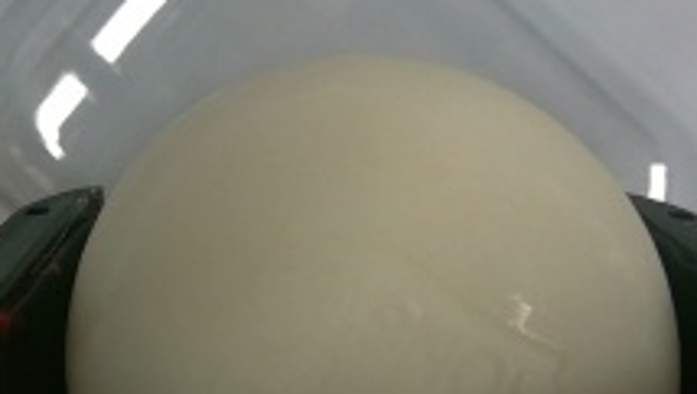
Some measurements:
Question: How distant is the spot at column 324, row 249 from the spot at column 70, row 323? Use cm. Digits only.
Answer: 3.2

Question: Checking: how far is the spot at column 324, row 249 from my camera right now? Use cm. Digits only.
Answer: 6.8

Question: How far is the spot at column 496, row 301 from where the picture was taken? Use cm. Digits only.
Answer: 6.9

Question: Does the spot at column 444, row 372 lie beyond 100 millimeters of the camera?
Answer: No.

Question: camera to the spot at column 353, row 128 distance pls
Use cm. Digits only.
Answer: 7.3

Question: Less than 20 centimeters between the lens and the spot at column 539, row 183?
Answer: Yes.

